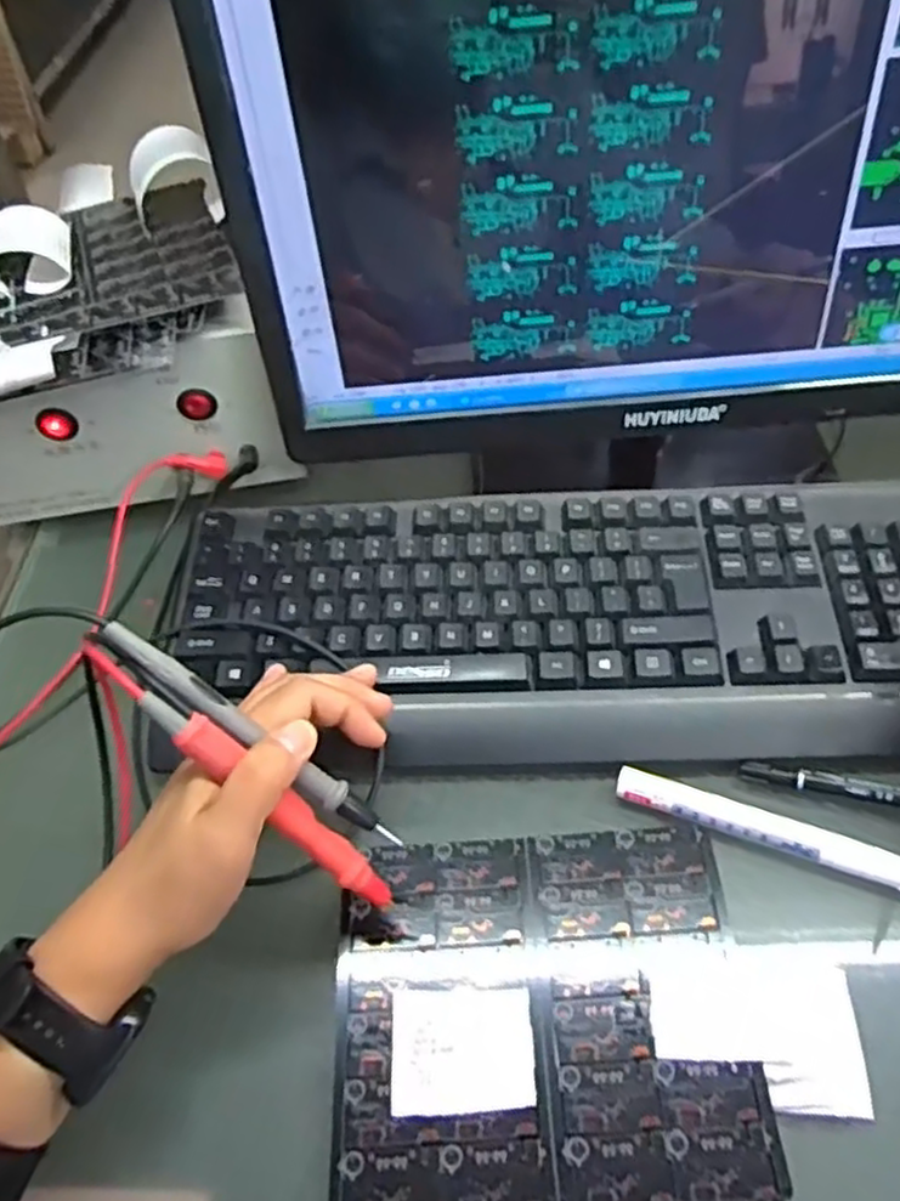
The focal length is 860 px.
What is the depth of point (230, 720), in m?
0.332
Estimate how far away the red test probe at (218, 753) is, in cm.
33.2
